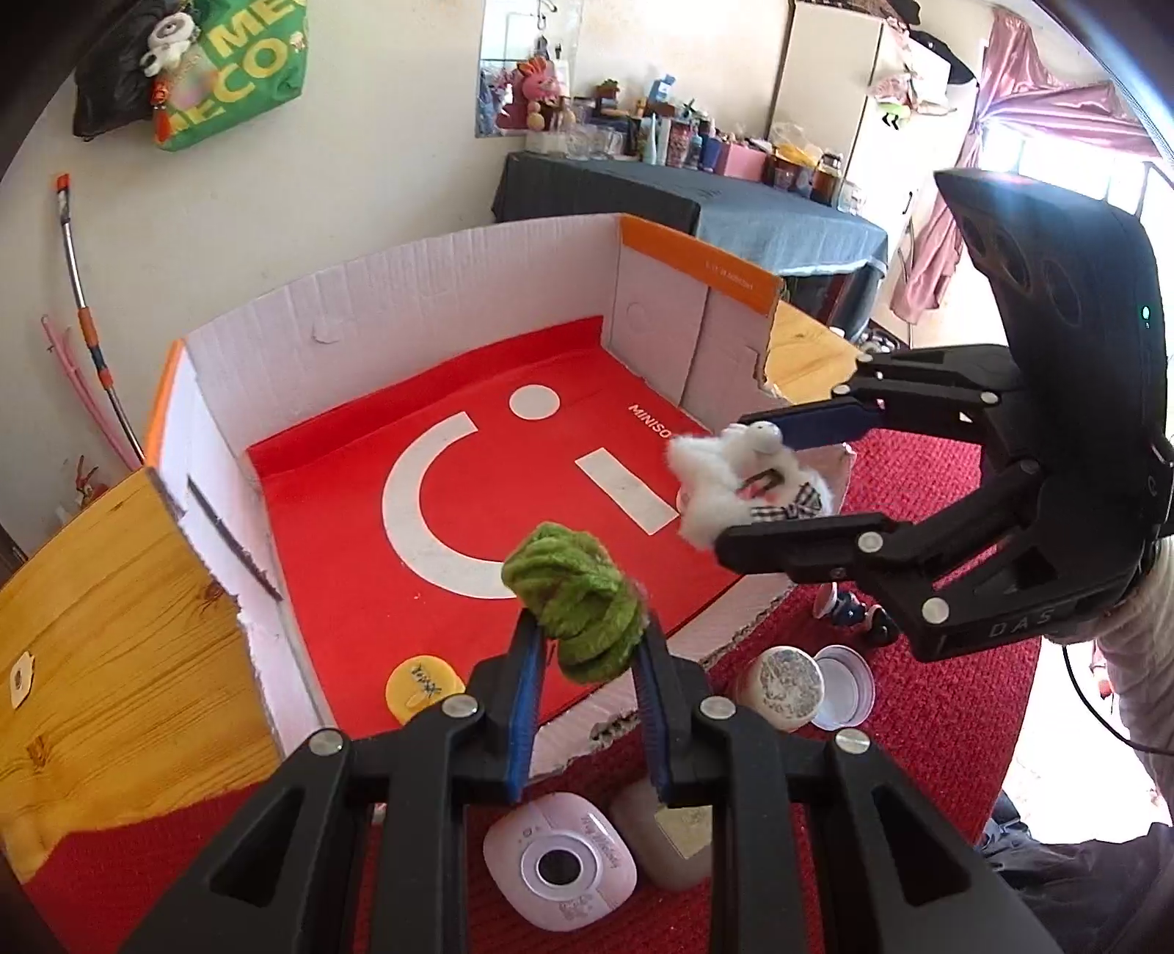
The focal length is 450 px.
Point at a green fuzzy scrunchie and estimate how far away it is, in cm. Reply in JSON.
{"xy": [577, 599], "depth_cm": 10.2}
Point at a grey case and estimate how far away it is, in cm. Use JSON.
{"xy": [672, 837], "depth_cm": 12.3}
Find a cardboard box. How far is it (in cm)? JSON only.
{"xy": [412, 323], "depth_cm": 22.8}
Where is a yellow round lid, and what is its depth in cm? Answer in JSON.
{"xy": [424, 685], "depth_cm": 14.8}
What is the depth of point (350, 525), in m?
0.210
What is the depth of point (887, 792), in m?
0.051
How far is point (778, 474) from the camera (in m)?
0.146
